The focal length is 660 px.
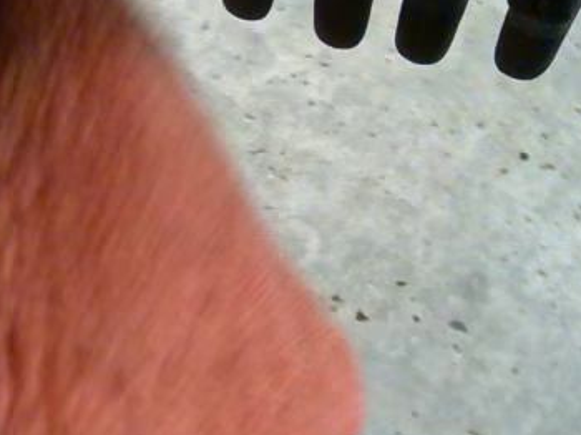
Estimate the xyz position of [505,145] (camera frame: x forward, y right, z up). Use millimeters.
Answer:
(539, 166, 55)

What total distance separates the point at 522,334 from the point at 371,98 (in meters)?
0.217

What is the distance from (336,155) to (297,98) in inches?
2.18

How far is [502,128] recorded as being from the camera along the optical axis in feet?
1.778

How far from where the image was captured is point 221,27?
21.52 inches

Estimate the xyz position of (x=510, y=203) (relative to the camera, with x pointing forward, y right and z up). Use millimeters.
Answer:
(530, 169, 10)

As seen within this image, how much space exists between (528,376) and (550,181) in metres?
0.151

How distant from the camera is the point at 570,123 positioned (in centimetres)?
54.5

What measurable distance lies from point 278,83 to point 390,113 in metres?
0.093

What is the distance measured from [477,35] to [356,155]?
139mm

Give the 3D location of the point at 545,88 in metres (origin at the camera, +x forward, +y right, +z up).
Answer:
(0.550, 0.199, 0.100)

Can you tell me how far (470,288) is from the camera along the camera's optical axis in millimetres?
515

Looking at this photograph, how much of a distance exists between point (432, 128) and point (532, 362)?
195 millimetres

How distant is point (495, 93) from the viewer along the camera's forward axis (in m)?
0.547

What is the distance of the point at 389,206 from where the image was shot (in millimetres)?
524

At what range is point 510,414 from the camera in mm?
497

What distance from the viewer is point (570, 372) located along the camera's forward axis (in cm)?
50.6

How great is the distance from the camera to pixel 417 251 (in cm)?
51.9
